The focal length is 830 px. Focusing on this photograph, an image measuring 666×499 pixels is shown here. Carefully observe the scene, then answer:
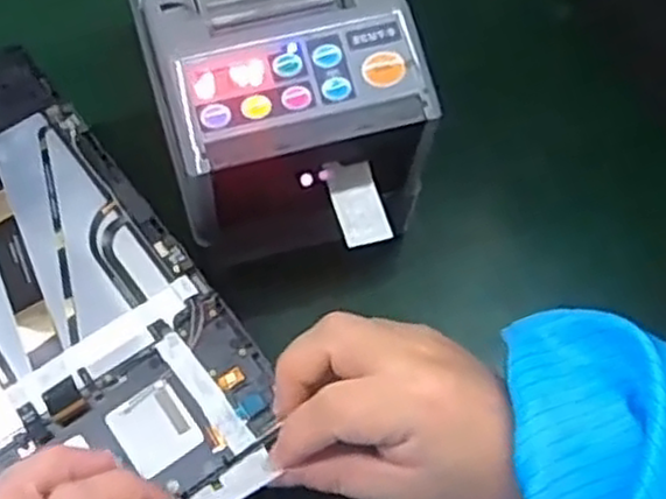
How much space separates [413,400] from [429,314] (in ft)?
1.992

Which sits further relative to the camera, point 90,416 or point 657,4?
point 657,4

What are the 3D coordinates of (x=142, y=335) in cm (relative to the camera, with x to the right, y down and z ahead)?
(-7.8, 3.5, 33.2)

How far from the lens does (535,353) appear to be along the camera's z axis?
1.004 ft

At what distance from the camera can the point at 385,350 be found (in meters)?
0.296

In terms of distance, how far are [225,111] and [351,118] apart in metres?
0.051

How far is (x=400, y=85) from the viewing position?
34.5cm

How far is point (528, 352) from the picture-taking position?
0.307 meters

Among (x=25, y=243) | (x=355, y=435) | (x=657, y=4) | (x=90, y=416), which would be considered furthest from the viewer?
(x=657, y=4)

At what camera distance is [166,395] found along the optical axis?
1.051 feet

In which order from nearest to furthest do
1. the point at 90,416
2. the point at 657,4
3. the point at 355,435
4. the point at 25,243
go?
the point at 355,435 < the point at 90,416 < the point at 25,243 < the point at 657,4

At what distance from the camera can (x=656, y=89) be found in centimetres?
50.8

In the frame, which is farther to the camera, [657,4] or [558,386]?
[657,4]

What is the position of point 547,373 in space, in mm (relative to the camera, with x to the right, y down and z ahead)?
(77, 45, 301)

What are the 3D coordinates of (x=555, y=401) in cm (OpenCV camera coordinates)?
(7.8, 5.4, 29.5)

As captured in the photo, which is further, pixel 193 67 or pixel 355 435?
pixel 193 67

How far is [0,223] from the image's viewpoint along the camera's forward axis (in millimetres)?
357

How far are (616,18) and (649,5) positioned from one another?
3.5cm

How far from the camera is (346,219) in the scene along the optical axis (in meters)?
0.359

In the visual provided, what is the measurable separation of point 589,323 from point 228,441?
14.2 cm

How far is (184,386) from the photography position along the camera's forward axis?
0.320 metres

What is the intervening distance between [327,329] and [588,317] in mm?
98

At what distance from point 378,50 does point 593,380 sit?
15.6cm
